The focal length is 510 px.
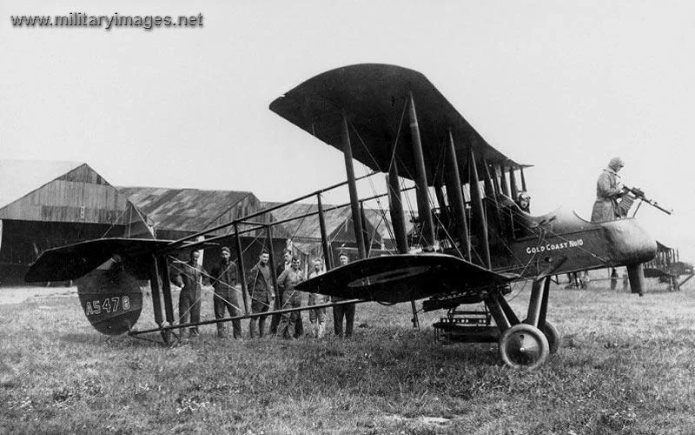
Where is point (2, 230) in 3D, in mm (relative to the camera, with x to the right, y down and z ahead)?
(-17720, 646, 26047)

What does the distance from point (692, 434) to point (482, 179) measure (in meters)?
4.61

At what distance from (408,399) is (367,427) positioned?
877 millimetres

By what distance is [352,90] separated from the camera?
18.8 ft

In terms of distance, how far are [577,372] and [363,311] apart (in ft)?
29.3

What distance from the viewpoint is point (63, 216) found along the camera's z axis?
26.5 metres

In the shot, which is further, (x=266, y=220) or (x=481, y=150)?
(x=266, y=220)

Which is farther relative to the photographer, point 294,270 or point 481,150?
point 294,270

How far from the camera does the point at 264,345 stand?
348 inches

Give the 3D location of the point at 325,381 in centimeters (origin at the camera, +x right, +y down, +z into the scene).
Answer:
(-27, 198, 615)

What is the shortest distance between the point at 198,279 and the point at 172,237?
21418 millimetres

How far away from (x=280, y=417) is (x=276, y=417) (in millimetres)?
33

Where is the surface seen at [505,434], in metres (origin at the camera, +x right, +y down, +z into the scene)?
(1.32, 1.81, 4.25)

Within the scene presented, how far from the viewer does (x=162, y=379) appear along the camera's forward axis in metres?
6.36

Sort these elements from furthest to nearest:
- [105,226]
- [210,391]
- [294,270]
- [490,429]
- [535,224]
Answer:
[105,226] > [294,270] > [535,224] > [210,391] > [490,429]

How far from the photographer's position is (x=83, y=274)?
879 cm

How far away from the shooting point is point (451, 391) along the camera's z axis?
18.5 feet

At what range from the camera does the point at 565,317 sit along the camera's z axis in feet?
40.4

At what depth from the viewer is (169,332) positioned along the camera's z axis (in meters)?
9.15

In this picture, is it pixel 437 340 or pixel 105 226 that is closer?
pixel 437 340

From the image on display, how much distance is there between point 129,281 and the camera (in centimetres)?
901

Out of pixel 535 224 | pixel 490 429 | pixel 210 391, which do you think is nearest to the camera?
pixel 490 429

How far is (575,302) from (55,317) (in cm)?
1534
